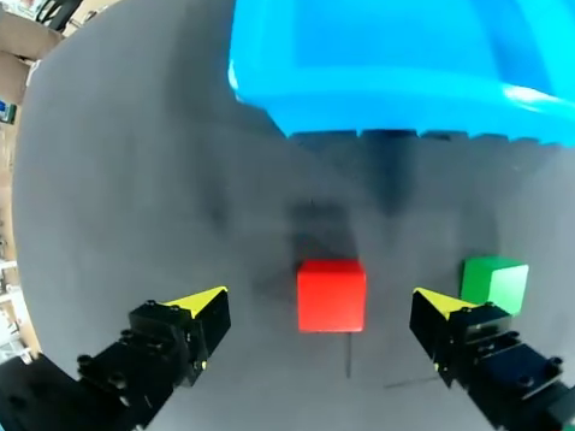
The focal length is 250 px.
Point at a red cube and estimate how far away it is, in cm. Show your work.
Location: (331, 294)
Edges: (297, 296), (366, 296)
Size in pixels = 366 - 297 = 69 px
Real size: about 3.0 cm
Depth = focal length * real size / size in pixels = 250 * 3.0 / 69 = 10.9 cm
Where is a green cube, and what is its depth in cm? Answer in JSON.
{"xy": [495, 281], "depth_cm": 10.0}
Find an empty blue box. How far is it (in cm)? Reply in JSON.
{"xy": [404, 25], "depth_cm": 12.7}
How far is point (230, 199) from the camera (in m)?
0.135
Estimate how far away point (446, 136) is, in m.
0.130
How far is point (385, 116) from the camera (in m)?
0.100
